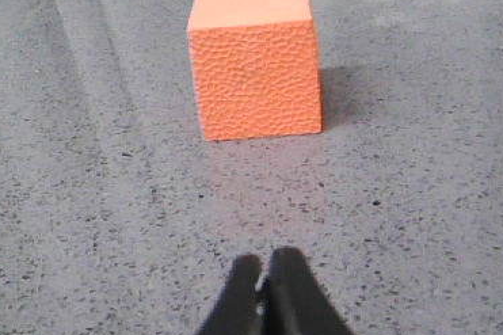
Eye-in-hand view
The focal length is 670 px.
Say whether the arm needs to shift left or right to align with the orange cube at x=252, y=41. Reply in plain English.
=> To bring the tool in line with the orange cube at x=252, y=41, nudge it left.
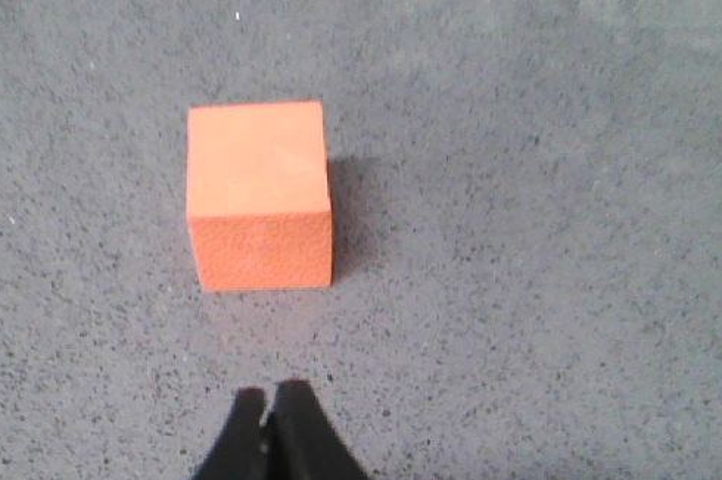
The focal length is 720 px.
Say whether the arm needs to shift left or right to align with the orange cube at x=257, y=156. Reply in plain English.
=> To bring the tool in line with the orange cube at x=257, y=156, nudge it left.
